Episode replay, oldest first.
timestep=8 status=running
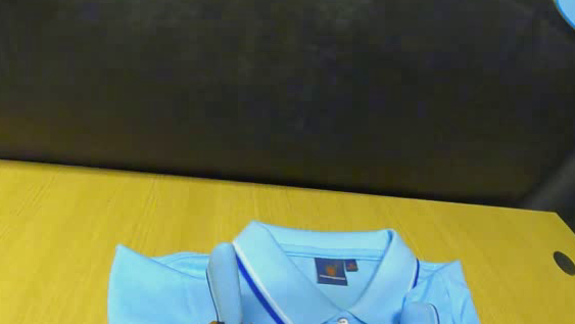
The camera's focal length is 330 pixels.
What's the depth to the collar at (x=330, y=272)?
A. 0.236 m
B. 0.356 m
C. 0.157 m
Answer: A. 0.236 m
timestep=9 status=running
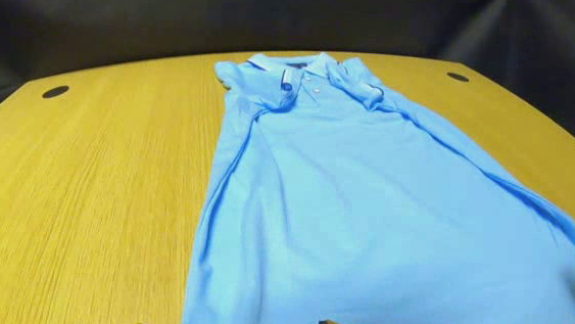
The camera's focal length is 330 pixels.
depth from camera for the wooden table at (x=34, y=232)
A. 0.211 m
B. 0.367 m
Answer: A. 0.211 m
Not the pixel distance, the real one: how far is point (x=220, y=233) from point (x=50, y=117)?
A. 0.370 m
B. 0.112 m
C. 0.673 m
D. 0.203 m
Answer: A. 0.370 m
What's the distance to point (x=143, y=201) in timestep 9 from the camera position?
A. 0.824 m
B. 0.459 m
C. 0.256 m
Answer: C. 0.256 m
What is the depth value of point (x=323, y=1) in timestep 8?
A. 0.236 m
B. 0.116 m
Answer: A. 0.236 m
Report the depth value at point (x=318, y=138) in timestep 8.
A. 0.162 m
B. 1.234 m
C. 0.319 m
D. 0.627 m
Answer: C. 0.319 m
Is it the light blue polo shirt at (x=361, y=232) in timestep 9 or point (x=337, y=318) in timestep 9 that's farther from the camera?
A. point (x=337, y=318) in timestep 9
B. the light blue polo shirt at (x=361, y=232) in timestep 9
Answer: B. the light blue polo shirt at (x=361, y=232) in timestep 9
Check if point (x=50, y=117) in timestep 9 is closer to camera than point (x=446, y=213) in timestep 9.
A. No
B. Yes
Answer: A. No
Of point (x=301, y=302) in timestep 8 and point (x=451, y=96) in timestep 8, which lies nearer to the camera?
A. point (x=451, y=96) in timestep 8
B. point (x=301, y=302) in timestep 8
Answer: B. point (x=301, y=302) in timestep 8
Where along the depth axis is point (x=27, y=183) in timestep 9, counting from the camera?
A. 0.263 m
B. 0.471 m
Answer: A. 0.263 m
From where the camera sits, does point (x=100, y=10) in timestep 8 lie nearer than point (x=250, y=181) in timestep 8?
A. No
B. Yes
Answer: B. Yes
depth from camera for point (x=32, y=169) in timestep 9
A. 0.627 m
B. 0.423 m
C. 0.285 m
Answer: C. 0.285 m
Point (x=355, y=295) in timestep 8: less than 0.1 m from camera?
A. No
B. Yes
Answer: A. No
